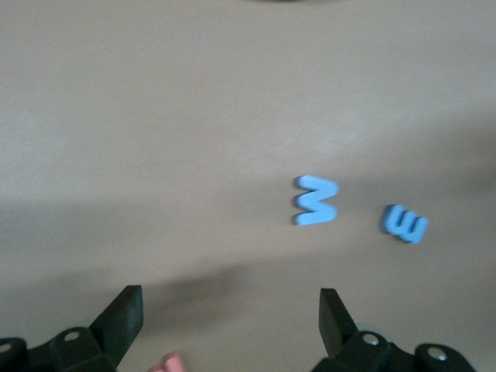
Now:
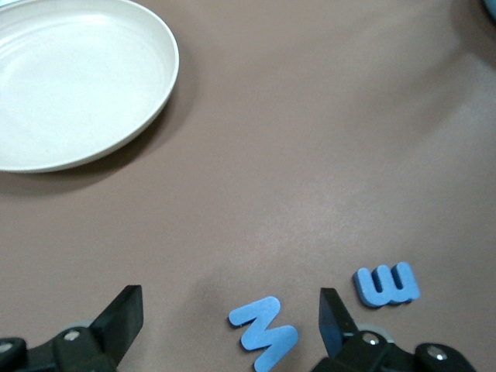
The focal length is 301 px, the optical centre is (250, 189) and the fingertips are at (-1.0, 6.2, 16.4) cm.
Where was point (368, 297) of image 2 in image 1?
[387, 225]
